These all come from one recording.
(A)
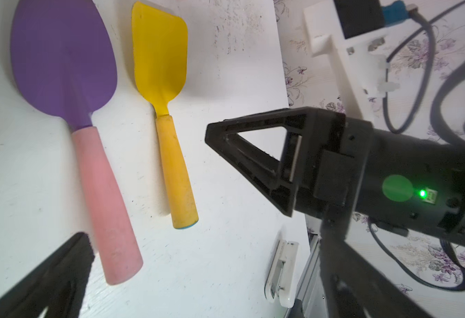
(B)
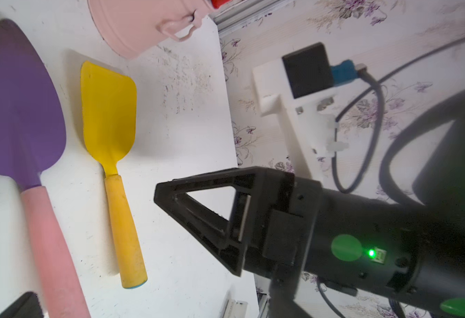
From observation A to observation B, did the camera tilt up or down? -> Up.
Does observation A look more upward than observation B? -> No.
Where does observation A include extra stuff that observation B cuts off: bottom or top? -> Bottom.
